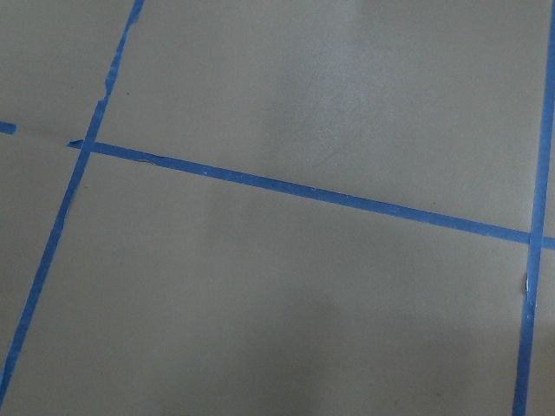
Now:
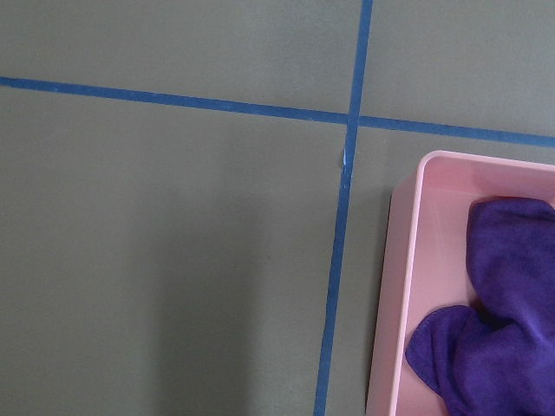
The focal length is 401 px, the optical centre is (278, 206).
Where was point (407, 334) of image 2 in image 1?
out of view
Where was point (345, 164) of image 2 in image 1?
[528, 290]
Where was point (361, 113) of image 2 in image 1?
[544, 234]
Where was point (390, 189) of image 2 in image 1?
out of view
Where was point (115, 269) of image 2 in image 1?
[252, 390]
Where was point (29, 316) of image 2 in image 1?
out of view
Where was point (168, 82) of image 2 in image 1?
[329, 178]
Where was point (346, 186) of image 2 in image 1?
[529, 317]
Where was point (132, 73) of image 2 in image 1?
[289, 164]
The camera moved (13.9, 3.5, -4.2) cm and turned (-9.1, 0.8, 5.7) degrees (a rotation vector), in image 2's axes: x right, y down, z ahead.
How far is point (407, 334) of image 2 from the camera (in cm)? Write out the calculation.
Same point in image 1: out of view, so can't triangulate
Depth ≈ 36.1 cm
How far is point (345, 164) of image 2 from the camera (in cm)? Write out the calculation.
Same point in image 1: (528, 290)
Lens distortion: small
With the camera's turn undone = (528, 290) rotated by (9.1, -0.8, -5.7) degrees = (520, 201)
Shift in x = 520 - 345 = 175 px
Pixels from centre = 520 - 278 = 242 px
Depth = (focal length × move right - pixels from centre × move ahead) / shift = (401 × 13.9 - 242 × (-4.2)) / 175 = (5573.9 - (-1016.4)) / 175 = 6590.3 / 175 = 37.7 cm
